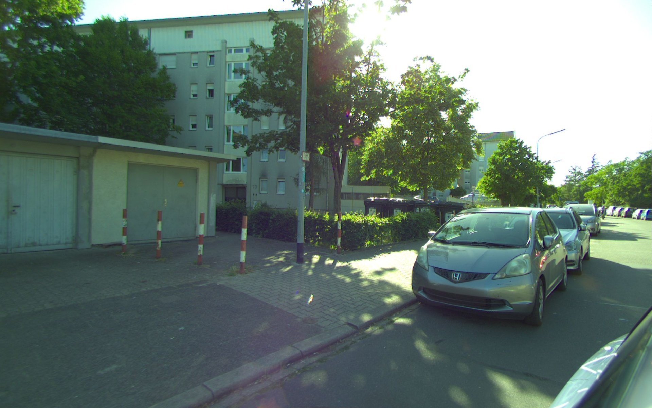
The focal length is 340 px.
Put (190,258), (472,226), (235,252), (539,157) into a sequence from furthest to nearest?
(539,157) → (235,252) → (190,258) → (472,226)

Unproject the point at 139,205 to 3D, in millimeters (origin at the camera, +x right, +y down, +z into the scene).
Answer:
(-5335, 163, 9843)

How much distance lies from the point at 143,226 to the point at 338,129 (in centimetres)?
811

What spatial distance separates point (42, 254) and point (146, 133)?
804 inches

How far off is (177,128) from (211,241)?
18.6m

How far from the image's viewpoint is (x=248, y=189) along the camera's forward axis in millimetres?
28574

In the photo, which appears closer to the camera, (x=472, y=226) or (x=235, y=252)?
(x=472, y=226)

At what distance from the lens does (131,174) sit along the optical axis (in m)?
9.66

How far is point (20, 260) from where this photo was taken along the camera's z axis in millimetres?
7135

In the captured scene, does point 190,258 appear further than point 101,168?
No

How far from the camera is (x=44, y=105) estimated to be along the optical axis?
19.1 meters

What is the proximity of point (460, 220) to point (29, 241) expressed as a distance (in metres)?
9.61

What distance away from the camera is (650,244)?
1345cm

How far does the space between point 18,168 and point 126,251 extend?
9.82 ft

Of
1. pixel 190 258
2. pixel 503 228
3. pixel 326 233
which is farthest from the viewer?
pixel 326 233

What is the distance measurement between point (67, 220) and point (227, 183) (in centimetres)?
1944

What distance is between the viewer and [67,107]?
20.8 meters

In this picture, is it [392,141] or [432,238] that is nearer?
[432,238]

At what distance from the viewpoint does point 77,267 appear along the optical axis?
22.2ft

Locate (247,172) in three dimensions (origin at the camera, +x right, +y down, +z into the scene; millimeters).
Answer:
(-6337, -2254, 28590)

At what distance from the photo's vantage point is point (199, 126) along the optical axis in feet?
96.7

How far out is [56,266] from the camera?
6748 millimetres

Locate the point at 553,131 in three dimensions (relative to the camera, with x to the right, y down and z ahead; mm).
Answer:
(23787, -6757, 34663)
